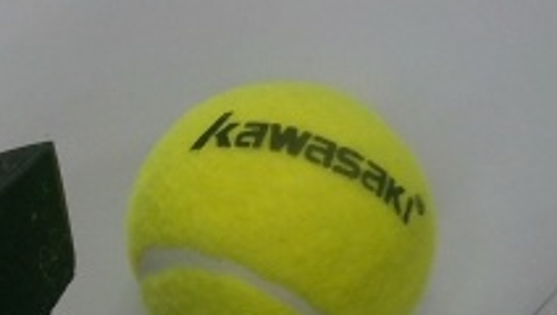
(1) How far does point 484,150 lie from the point of view of this shot? Give it in centimetres. Leave out the unit.
Solution: 17.0
(2) How far away from the viewer does point 361,266 sit? Give it in centimetres. Leave out the unit.
Solution: 9.8
(3) From where the camera stands, is point 222,64 or point 229,106 closer?
Solution: point 229,106
